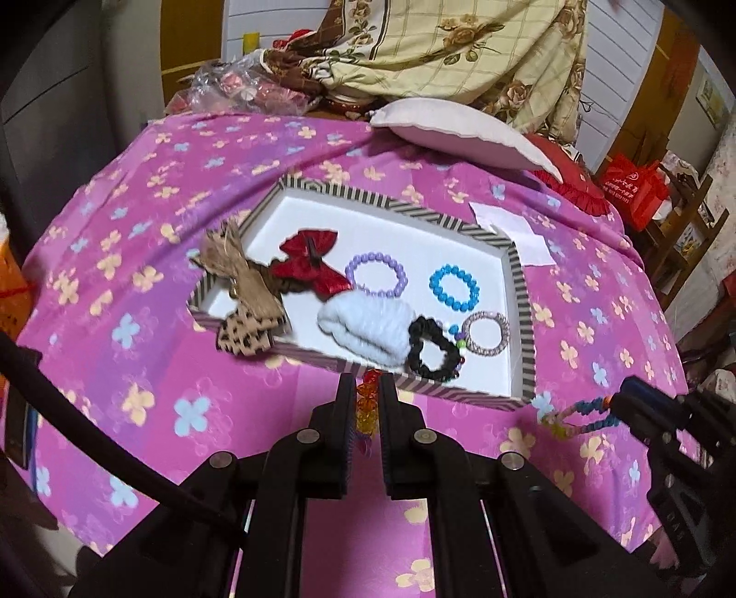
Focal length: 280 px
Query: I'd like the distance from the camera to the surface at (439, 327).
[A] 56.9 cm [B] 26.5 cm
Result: [B] 26.5 cm
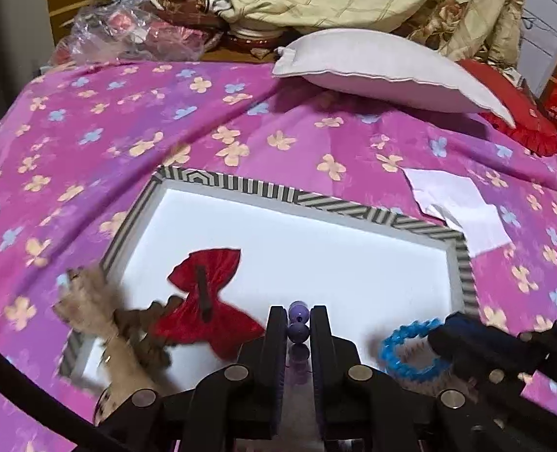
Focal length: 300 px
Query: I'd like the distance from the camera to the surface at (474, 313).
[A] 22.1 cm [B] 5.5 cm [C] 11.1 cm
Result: [A] 22.1 cm
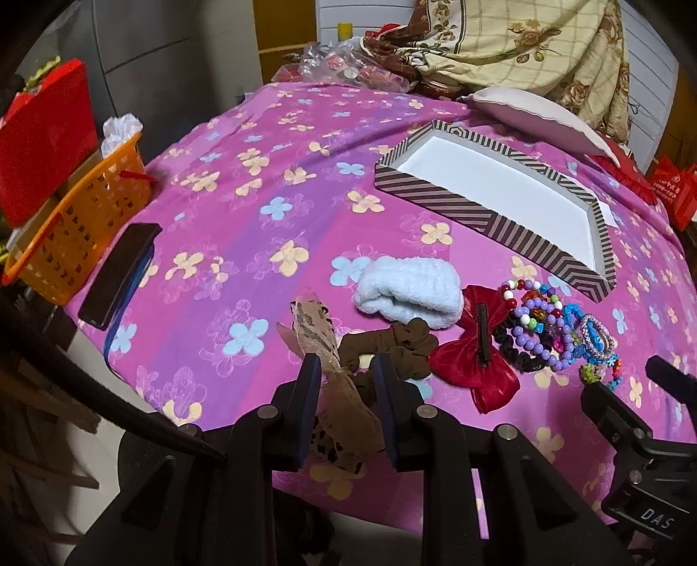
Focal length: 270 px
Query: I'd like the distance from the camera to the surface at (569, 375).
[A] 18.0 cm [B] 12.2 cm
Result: [A] 18.0 cm
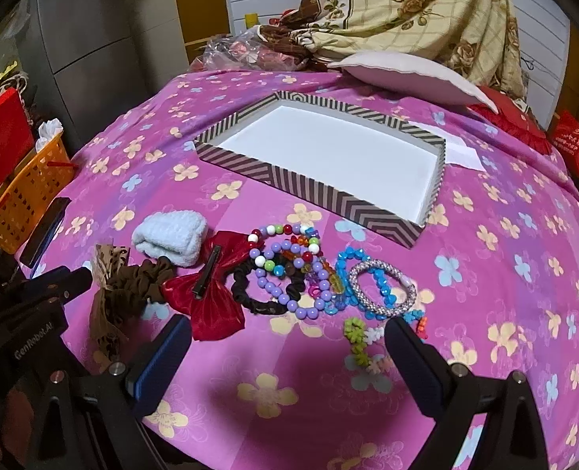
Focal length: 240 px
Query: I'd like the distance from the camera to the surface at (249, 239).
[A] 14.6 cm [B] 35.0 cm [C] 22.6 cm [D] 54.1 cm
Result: [C] 22.6 cm
